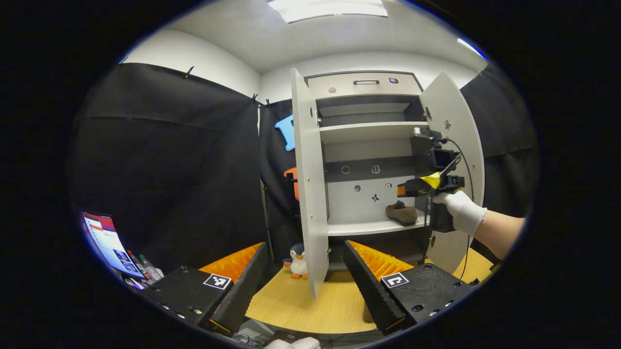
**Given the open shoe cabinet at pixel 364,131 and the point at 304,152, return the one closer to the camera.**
The point at 304,152

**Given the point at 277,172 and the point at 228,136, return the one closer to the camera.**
The point at 228,136

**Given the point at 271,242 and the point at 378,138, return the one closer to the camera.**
The point at 378,138

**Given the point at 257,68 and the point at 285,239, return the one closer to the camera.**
The point at 285,239

